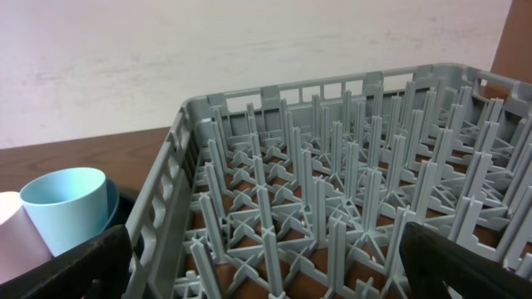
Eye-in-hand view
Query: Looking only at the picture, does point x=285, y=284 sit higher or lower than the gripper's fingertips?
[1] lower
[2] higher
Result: 1
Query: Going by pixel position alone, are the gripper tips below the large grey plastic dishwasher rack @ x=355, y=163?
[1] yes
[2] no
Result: 1
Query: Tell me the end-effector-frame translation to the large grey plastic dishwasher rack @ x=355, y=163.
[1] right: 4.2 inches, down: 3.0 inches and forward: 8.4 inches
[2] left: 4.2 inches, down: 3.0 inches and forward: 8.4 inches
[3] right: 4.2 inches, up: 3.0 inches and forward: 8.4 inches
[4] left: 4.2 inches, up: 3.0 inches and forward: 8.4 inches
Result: 1
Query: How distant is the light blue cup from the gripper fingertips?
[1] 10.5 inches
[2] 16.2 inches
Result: 1
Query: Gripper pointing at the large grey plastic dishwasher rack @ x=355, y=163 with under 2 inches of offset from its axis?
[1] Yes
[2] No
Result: 2
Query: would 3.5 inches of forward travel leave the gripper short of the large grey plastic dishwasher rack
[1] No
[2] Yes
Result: 2
